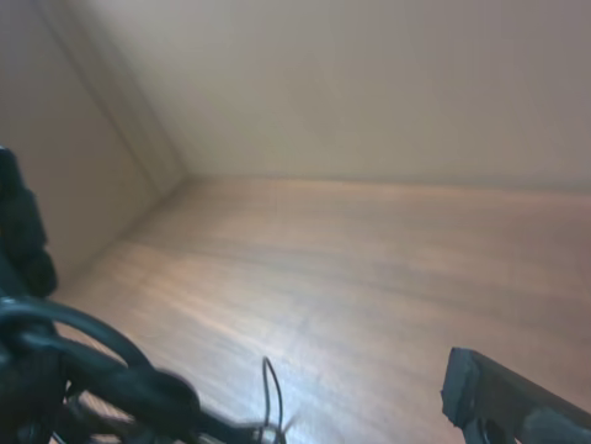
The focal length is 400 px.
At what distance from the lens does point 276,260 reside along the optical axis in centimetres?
68.6

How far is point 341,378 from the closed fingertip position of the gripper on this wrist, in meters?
0.41

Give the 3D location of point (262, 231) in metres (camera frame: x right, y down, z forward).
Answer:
(-0.064, 0.018, 0.772)

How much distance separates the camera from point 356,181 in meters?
0.79

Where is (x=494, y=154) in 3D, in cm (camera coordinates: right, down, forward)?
(28.8, -9.8, 60.5)

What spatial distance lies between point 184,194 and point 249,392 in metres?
0.67

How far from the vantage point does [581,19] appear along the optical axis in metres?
0.45

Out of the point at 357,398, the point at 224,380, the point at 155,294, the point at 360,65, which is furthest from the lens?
the point at 155,294

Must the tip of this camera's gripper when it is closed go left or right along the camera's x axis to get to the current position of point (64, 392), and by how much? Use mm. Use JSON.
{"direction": "left", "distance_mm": 46}

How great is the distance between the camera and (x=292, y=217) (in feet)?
2.54

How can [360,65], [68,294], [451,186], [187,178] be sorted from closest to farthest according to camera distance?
[360,65]
[451,186]
[68,294]
[187,178]

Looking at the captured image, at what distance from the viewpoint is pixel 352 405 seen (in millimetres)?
439

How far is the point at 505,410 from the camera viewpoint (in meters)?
0.08

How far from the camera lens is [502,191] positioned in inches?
24.32

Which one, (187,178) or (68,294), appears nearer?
(68,294)

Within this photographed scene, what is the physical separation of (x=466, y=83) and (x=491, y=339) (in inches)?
13.12

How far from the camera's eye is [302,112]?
754mm

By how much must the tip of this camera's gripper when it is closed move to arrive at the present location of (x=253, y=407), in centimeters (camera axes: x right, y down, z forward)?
(-4.4, 19.0, 38.5)

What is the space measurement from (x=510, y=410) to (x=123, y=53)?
1074 millimetres

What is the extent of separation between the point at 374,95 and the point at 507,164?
0.724 feet

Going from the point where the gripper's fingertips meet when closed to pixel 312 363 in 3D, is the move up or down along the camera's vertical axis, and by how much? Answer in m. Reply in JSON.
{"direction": "down", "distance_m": 0.141}

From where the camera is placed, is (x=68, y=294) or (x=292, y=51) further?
(x=68, y=294)

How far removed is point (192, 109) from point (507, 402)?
3.123 feet

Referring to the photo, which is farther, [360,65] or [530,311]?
[360,65]

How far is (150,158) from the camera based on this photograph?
105.2 cm

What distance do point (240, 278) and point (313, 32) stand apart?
0.42 meters

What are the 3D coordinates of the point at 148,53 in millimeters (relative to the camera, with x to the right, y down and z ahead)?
(-338, -386, 886)
